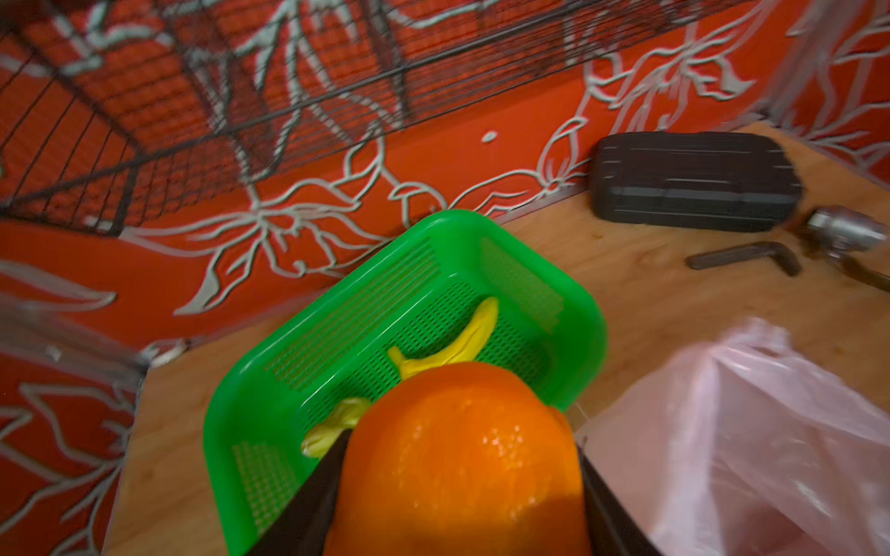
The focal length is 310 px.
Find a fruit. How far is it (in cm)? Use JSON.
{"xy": [461, 473], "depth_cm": 6.8}
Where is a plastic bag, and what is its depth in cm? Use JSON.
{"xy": [740, 452], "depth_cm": 25.2}
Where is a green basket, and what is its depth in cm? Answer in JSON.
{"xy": [406, 302], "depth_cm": 44.7}
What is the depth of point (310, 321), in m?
0.365
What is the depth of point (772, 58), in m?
0.533
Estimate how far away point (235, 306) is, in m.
0.491
